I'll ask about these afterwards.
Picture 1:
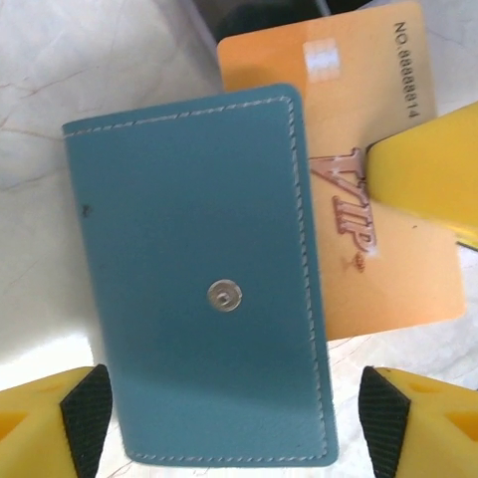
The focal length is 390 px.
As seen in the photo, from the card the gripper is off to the left.
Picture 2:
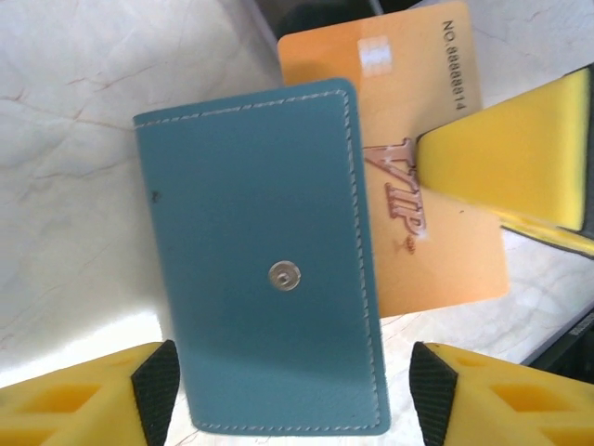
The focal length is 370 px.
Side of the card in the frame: right.
